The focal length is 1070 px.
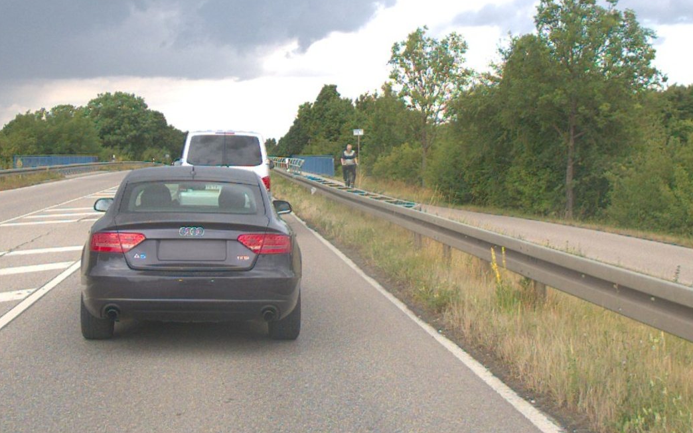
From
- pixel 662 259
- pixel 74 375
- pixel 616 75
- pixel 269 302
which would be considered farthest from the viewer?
pixel 616 75

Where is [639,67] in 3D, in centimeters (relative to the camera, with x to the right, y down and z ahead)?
(717, -351, 2692)

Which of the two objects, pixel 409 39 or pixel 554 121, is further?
pixel 409 39

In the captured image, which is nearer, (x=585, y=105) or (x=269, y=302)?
(x=269, y=302)

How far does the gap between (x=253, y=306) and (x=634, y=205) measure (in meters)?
18.6

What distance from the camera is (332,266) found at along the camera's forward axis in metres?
15.1

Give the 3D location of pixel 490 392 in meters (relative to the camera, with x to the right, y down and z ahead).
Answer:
(0.93, 1.09, 7.19)

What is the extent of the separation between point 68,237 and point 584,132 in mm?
14639

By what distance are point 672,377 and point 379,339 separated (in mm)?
3130

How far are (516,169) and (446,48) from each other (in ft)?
39.7

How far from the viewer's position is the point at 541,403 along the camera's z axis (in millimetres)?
6887

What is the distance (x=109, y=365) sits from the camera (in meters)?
7.78

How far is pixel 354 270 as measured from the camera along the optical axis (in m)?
14.7

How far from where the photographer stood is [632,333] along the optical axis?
9.03 m

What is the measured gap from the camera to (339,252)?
17.5 metres

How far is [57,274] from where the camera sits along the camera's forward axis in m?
13.5

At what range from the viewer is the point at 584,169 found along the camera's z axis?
28.9 metres

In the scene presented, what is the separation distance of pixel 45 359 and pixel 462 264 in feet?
19.1

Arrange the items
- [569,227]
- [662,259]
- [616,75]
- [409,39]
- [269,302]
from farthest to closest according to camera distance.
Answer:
1. [409,39]
2. [616,75]
3. [569,227]
4. [662,259]
5. [269,302]

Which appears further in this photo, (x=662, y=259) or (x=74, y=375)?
(x=662, y=259)

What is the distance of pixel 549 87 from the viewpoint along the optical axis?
2725cm

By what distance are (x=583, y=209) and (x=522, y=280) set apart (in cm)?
2012

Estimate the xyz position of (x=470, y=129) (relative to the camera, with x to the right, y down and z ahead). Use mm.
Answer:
(3861, -2586, 33740)
